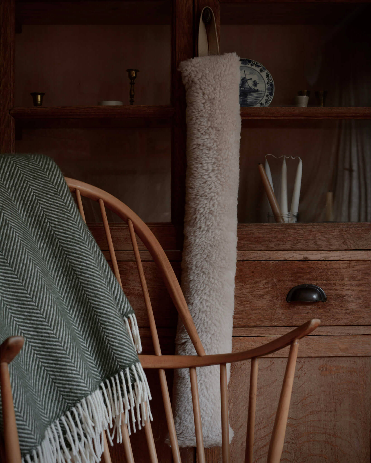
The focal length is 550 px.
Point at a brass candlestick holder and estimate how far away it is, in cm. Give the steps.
Position in the image: (132, 79)
Edge pixels: (131, 104), (132, 69)
Apparent size = √((132 - 131)² + (104 - 69)²) = 35 px
Actual size ≈ 8.6 cm
Depth = focal length · actual size / apparent size = 550 · 8.6 / 35 = 135.1 cm
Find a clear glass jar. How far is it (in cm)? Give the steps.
Position in the image: (284, 216)
Edge pixels: (268, 218), (297, 217)
Apparent size = √((297 - 268)² + (218 - 217)²) = 29 px
Actual size ≈ 7.1 cm
Depth = focal length · actual size / apparent size = 550 · 7.1 / 29 = 134.7 cm
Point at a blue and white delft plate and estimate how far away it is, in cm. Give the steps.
Position in the image: (255, 84)
Edge pixels: (249, 59), (260, 106)
Apparent size = √((260 - 249)² + (106 - 59)²) = 48 px
Actual size ≈ 11.8 cm
Depth = focal length · actual size / apparent size = 550 · 11.8 / 48 = 135.2 cm
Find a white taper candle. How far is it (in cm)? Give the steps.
Position in the image: (297, 188)
Edge pixels: (293, 211), (299, 158)
Apparent size = √((299 - 293)² + (211 - 158)²) = 53 px
Actual size ≈ 13.4 cm
Depth = focal length · actual size / apparent size = 550 · 13.4 / 53 = 139.1 cm
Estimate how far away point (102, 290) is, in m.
1.002
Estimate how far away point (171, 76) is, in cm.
131.4
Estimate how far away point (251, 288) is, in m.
1.283
